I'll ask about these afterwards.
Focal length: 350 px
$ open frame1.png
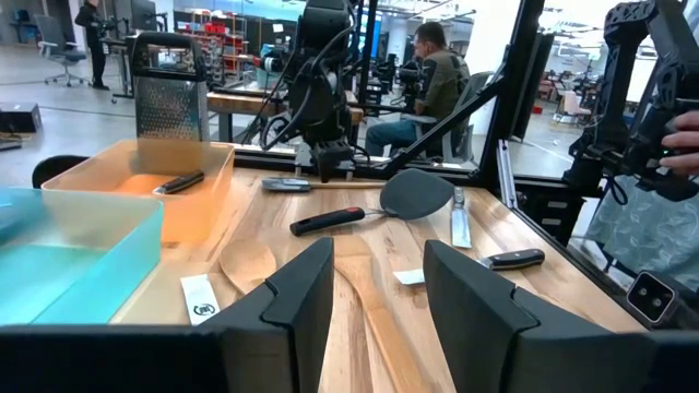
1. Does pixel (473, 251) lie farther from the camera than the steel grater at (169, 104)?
No.
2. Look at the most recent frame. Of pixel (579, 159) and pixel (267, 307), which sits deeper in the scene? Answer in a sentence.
It's pixel (579, 159).
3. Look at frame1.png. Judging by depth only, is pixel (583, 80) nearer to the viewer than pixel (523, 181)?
No.
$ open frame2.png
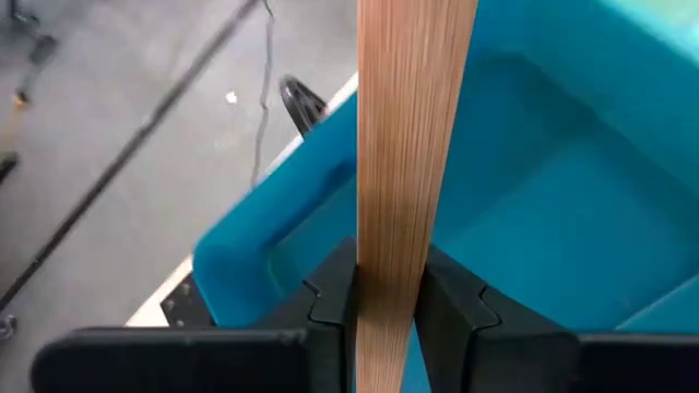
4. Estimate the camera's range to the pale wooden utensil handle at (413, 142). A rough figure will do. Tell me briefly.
Maybe 7 centimeters.
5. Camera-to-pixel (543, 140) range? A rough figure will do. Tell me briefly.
About 21 centimeters from the camera.
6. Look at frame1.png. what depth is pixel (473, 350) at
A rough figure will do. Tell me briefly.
Depth: 8 centimeters.
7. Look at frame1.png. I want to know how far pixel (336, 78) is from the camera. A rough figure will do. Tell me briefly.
51 centimeters from the camera.
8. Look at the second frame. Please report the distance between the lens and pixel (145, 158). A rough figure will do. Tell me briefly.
Approximately 162 centimeters.
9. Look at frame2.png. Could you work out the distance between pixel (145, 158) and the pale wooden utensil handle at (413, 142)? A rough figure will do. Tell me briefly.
About 184 centimeters, straight-line.
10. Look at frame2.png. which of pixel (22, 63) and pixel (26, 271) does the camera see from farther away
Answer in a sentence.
Pixel (22, 63) is further away.
